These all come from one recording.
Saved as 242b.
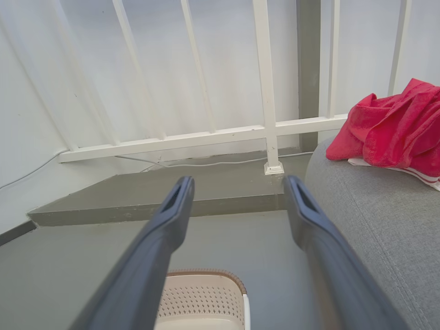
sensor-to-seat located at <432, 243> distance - 219 mm
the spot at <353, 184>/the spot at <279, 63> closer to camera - the spot at <353, 184>
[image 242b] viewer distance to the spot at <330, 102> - 714 mm
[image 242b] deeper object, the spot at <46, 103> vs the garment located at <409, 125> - the spot at <46, 103>
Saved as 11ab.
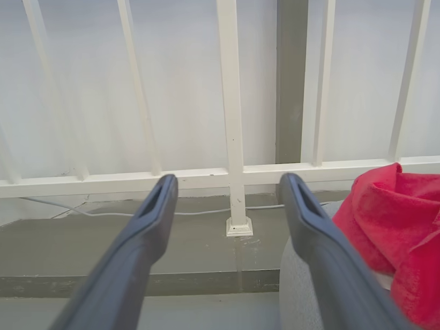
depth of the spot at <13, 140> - 873 mm
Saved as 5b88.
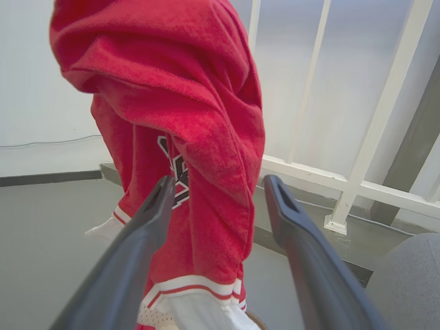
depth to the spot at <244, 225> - 149 mm
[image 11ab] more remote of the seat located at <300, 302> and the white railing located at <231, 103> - the white railing
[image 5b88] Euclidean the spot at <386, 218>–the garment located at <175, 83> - 1031 mm
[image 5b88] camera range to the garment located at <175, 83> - 99 mm
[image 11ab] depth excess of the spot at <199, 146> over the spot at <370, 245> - 661 mm
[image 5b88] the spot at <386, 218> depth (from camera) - 861 mm
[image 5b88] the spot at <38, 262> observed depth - 626 mm
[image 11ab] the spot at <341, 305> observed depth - 61 mm
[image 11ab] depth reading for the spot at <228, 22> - 521 mm
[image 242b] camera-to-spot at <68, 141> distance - 910 mm
